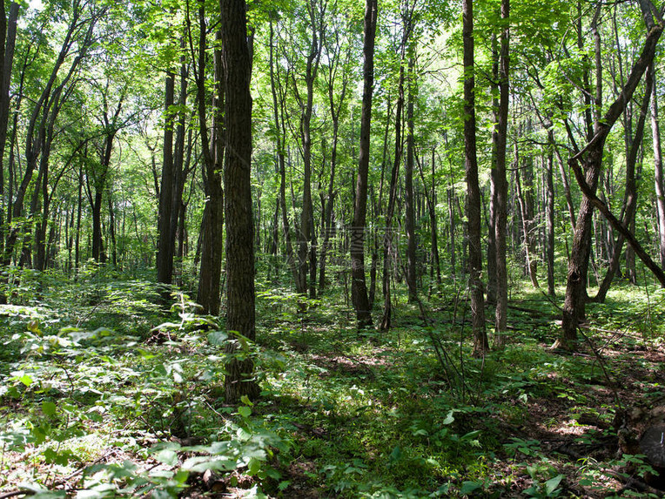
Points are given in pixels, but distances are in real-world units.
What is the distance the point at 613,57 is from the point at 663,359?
13576 millimetres

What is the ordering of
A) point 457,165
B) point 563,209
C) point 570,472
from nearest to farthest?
point 570,472
point 457,165
point 563,209

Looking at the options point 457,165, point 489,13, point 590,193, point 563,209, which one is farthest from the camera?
point 563,209

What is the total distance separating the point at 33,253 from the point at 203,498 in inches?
1116

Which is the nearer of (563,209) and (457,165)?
(457,165)

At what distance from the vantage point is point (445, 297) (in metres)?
13.4

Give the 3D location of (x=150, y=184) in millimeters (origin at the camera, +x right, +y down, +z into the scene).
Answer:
(-12873, -4603, 26188)

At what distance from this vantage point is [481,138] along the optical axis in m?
9.95

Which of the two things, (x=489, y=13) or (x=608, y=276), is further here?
(x=608, y=276)

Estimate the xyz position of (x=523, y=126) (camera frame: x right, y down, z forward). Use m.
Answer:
(10.28, -6.60, 20.01)

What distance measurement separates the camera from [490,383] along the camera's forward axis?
5048 millimetres

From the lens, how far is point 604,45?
552 inches

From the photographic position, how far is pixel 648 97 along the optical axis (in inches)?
307

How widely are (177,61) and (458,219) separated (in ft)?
73.4

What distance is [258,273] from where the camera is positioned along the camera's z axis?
56.2 feet

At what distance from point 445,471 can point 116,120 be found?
20.2m

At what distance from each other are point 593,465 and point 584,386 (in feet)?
8.16

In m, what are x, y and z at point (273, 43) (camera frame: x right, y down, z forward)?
(-2.29, -7.99, 14.45)

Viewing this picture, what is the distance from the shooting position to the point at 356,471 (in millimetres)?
3098

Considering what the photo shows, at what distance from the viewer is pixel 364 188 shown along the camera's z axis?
365 inches

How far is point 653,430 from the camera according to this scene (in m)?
3.05

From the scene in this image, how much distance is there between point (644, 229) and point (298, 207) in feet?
85.3

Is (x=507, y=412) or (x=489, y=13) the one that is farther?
(x=489, y=13)
